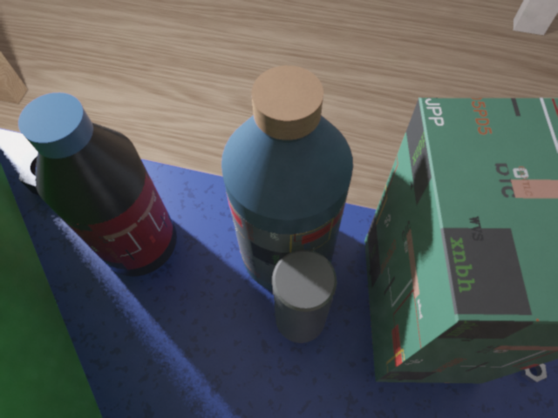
Say the depth of the box near [467, 243]. Use cm. No need to be exact. Just the number. 17
Say the depth of the nut near [539, 375]. Use cm. No need to be exact. Just the number. 29
Say the depth of the spot at [443, 79]. Use cm. No need to be exact. Just the number. 123
Say the depth of the spot at [546, 239]. Use cm. No need to be exact. Just the number. 17
Say the depth of the cylinder near [302, 294]. Use cm. No need to be exact. Just the number. 24
Say the depth of the spot at [140, 273]. Use cm. No need to be exact. Just the number. 33
checking depth order, the spot at [547, 141] or the bottle near [98, 185] nearer the camera? spot at [547, 141]
